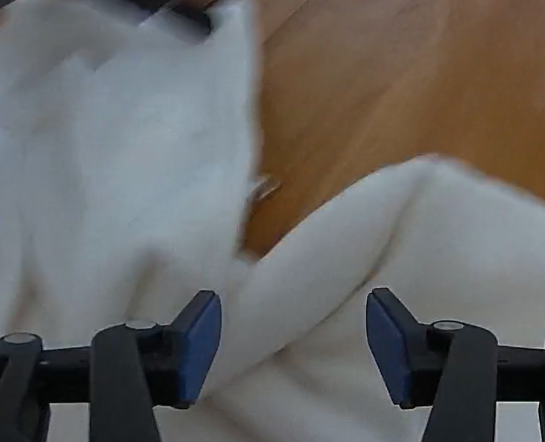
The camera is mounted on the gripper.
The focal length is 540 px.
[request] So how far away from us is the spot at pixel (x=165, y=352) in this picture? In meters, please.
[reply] ~0.09m
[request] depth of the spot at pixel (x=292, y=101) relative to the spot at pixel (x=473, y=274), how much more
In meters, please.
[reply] ~0.10m
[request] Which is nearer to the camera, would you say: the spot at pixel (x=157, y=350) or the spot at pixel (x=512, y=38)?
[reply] the spot at pixel (x=157, y=350)
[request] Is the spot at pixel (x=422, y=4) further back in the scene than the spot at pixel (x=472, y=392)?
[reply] yep
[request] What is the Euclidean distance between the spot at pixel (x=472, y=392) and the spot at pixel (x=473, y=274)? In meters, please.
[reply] ~0.15m
